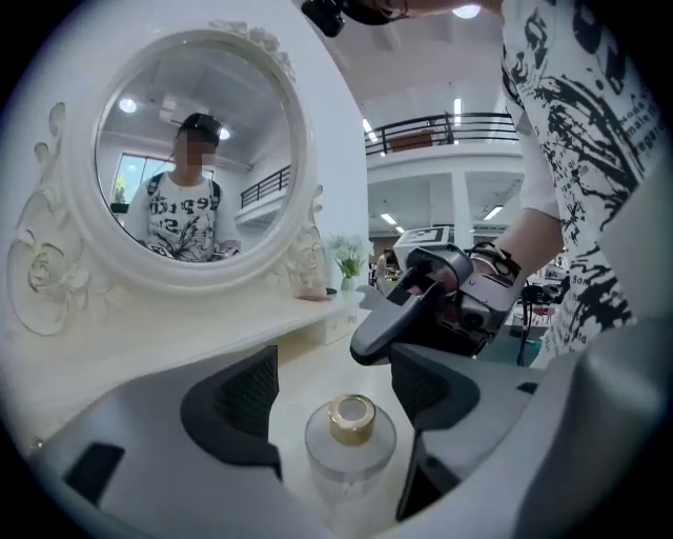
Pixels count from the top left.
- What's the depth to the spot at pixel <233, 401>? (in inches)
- That's 1.9 in.
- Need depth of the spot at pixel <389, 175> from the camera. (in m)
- It's about 2.489 m away.
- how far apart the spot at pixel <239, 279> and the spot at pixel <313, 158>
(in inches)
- Around 15.0 in, point to point.
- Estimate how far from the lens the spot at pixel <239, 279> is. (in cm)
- The depth is 25.9 cm.
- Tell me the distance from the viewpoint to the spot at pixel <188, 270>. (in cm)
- It's 18.4 cm away.
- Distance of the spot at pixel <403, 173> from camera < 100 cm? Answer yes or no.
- No
